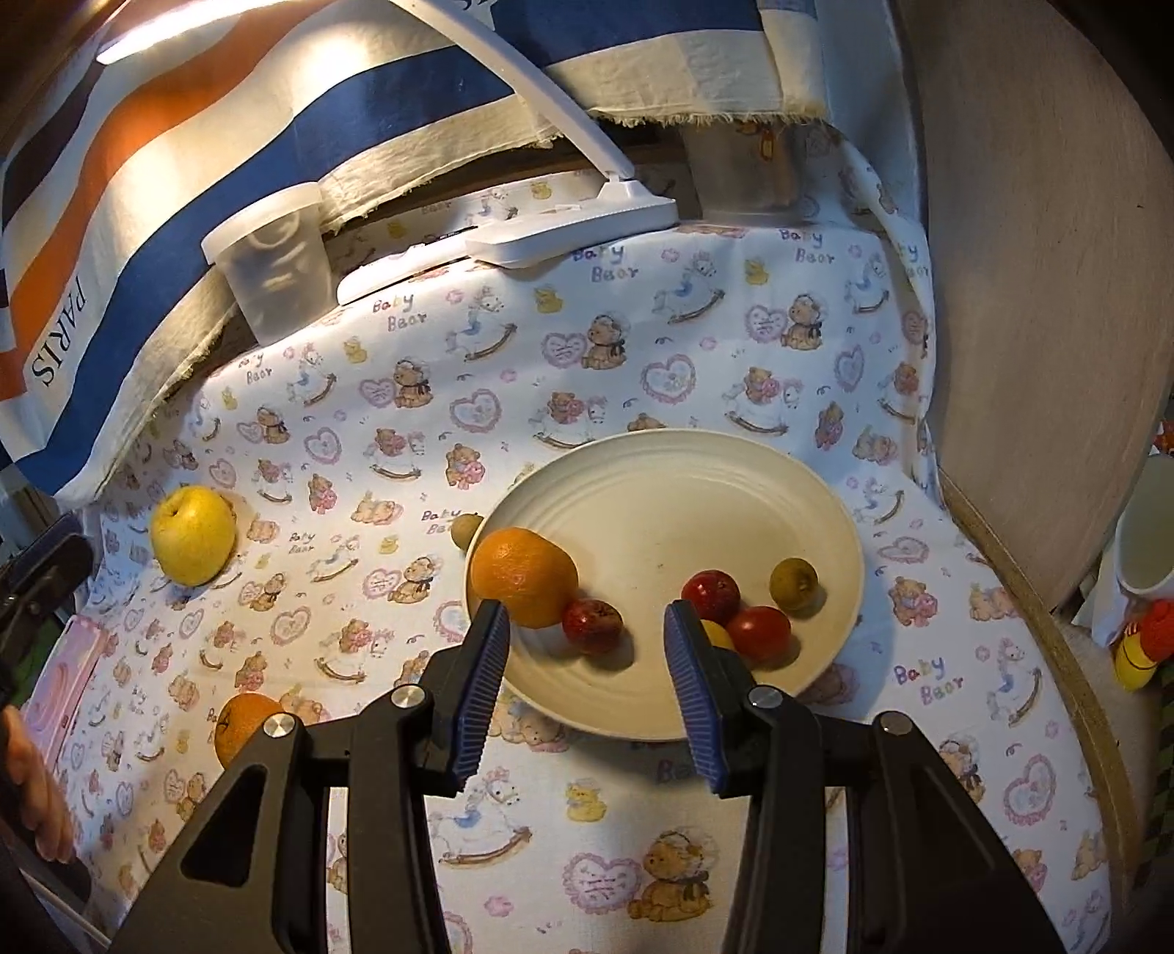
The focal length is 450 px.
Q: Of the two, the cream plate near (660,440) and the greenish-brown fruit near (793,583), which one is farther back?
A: the cream plate
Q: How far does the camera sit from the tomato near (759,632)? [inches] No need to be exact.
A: about 7 inches
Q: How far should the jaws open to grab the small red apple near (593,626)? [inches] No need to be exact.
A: about 1 inch
